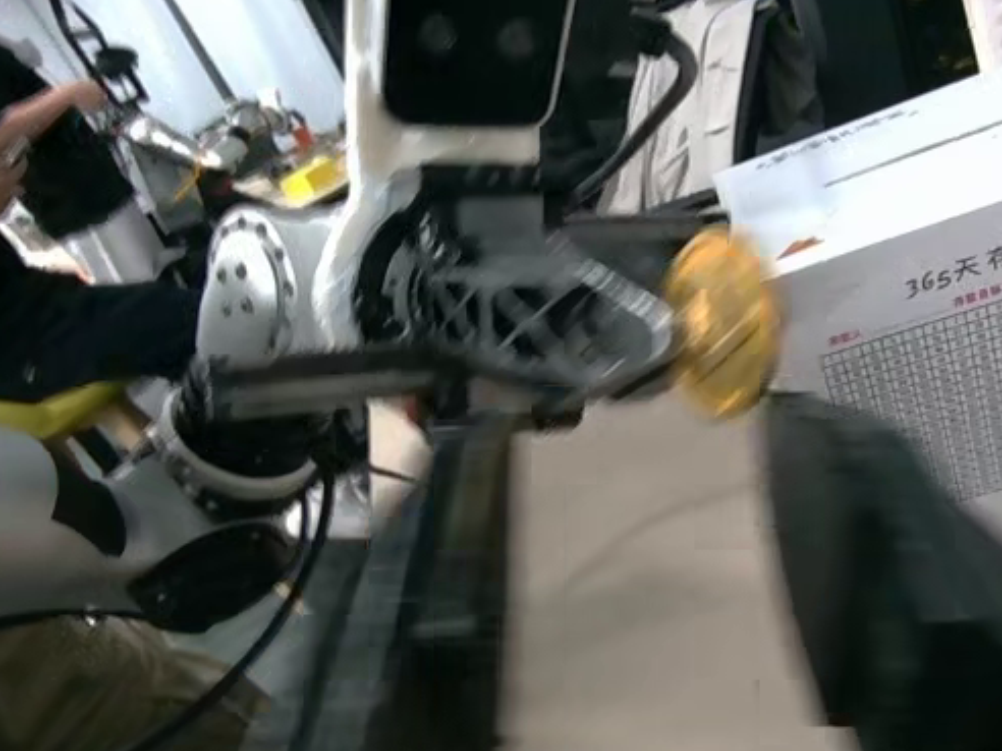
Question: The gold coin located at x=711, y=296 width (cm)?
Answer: I'd say 1.4 centimetres.

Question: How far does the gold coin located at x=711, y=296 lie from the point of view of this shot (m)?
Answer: 0.114 metres.

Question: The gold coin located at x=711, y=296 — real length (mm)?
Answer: I make the gold coin located at x=711, y=296 about 28 millimetres.

